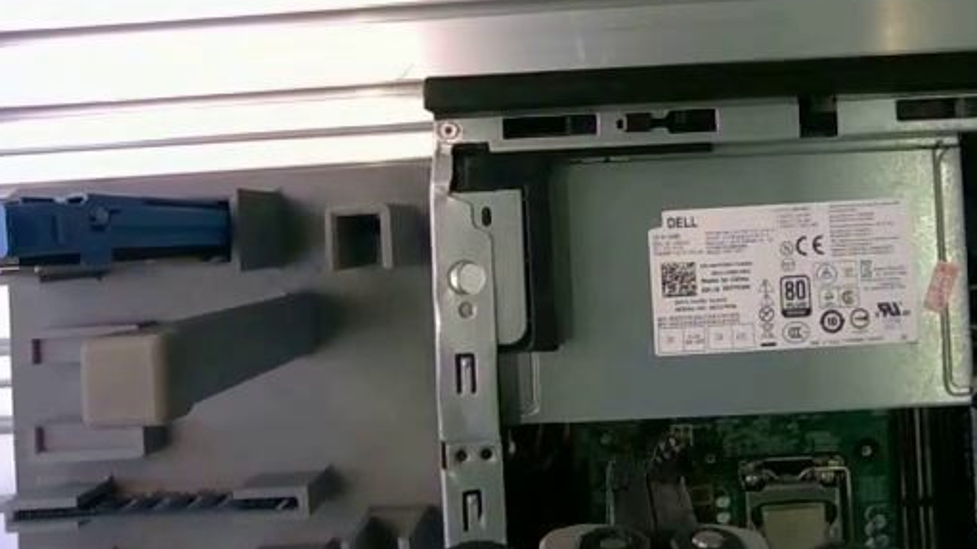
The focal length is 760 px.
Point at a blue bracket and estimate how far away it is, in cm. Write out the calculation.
Position in the image: (92, 232)
Edges: (111, 196), (111, 263)
Span in the image = 263 - 196 = 67 px
Actual span: about 2.3 cm
Depth = focal length * actual span / span in the image = 760 * 2.3 / 67 = 26.1 cm
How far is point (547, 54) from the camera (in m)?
0.384
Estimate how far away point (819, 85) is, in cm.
21.0
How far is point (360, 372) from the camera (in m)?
0.374
